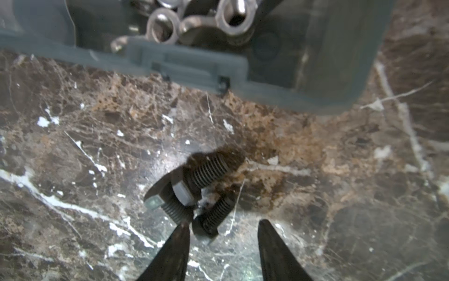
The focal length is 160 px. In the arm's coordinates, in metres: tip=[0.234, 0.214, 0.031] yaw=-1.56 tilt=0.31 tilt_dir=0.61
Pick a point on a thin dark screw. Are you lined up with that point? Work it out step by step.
Thin dark screw: pixel (180, 213)
Going straight down, the gripper lands at: (225, 217)
Offset right in the picture ≈ -0.030 m
Offset up in the picture ≈ 0.001 m
Picture right, in the arm's axes = (cos(yaw), sin(yaw)) = (cos(-1.56), sin(-1.56)) = (0.011, -1.000)
Picture up, in the arm's axes = (-sin(yaw), cos(yaw)) = (1.000, 0.011)
Move = offset right × picture right + offset up × picture up = -0.030 × (0.011, -1.000) + 0.001 × (1.000, 0.011) = (0.001, 0.030) m
Target = tip + move = (0.234, 0.214) + (0.001, 0.030) = (0.235, 0.244) m
Length of the move = √(0.001² + 0.030²) = 0.030 m
Lined up (within 0.02 m)? 0.030 ≥ 0.02, so no
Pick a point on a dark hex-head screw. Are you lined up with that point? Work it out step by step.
Dark hex-head screw: pixel (206, 223)
Going straight down, the gripper lands at: (225, 217)
Offset right in the picture ≈ -0.013 m
Offset up in the picture ≈ -0.004 m
Picture right, in the arm's axes = (cos(yaw), sin(yaw)) = (cos(-1.56), sin(-1.56)) = (0.011, -1.000)
Picture up, in the arm's axes = (-sin(yaw), cos(yaw)) = (1.000, 0.011)
Move = offset right × picture right + offset up × picture up = -0.013 × (0.011, -1.000) + (-0.004) × (1.000, 0.011) = (-0.004, 0.013) m
Target = tip + move = (0.234, 0.214) + (-0.004, 0.013) = (0.230, 0.227) m
Length of the move = √((-0.004)² + 0.013²) = 0.014 m
Lined up (within 0.02 m)? 0.014 < 0.02, so yes
